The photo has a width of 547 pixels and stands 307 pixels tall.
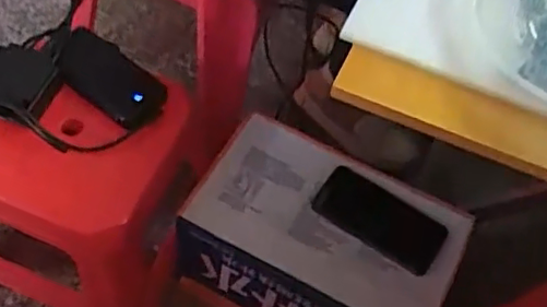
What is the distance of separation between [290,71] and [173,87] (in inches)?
15.90

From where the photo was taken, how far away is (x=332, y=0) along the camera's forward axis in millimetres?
867

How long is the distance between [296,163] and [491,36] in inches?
14.67

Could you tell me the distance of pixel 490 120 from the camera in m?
0.579

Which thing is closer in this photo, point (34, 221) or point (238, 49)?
point (34, 221)

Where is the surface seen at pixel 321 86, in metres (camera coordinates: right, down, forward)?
(0.081, -0.113, 1.160)

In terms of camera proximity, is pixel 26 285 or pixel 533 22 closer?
pixel 533 22

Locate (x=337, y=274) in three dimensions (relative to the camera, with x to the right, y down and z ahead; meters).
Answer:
(0.079, 0.149, 0.833)

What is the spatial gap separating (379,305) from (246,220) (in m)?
0.192

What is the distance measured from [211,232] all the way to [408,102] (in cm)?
34.1

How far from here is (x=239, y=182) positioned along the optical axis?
890 mm

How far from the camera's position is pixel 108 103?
82.9 cm

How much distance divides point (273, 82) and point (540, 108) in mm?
738

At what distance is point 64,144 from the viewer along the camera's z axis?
0.799 m

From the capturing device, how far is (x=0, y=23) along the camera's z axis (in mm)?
1265

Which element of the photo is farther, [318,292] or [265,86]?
[265,86]

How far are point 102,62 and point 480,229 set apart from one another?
633mm

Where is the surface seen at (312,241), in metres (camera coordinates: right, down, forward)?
(0.050, 0.113, 0.862)

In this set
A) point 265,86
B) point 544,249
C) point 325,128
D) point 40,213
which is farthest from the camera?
point 265,86

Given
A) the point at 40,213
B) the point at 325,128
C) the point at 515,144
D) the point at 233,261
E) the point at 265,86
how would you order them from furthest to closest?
the point at 265,86, the point at 325,128, the point at 233,261, the point at 40,213, the point at 515,144

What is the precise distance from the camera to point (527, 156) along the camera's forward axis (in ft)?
1.855

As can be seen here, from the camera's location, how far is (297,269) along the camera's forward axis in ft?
2.716

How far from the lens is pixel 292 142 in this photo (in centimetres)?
93.9
